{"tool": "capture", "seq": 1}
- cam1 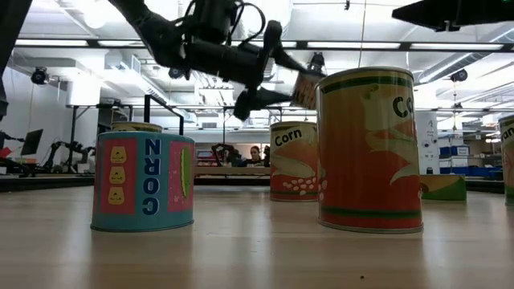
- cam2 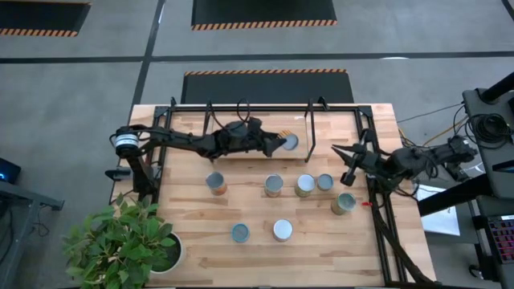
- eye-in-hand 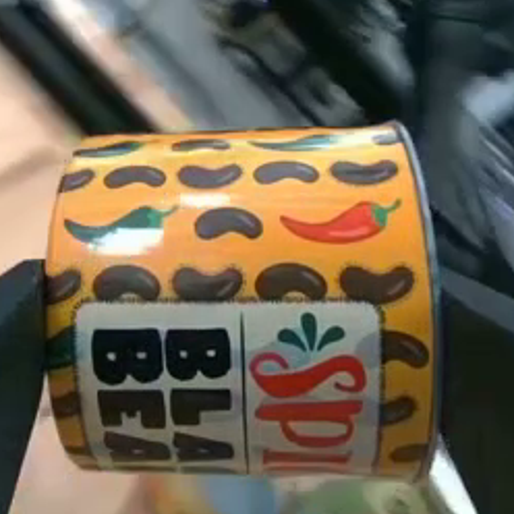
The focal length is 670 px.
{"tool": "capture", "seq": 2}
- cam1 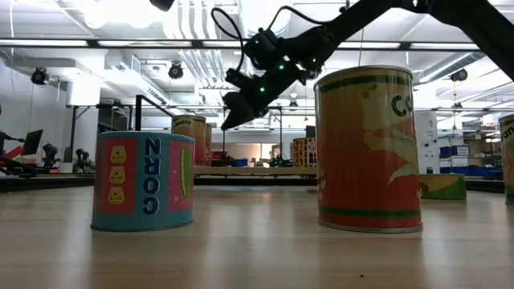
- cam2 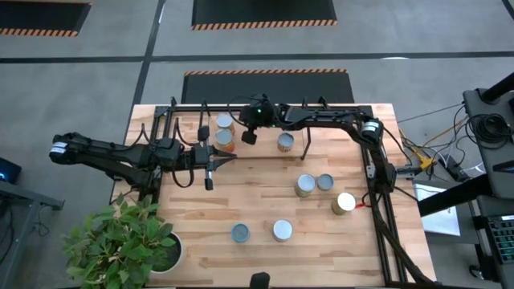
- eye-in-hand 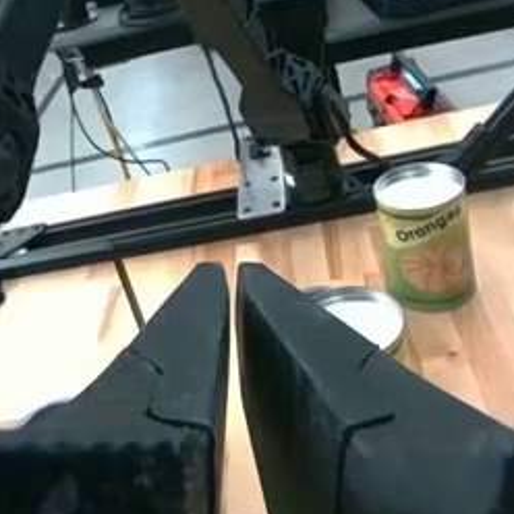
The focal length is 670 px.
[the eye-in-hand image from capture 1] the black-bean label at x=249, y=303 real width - 5 cm.
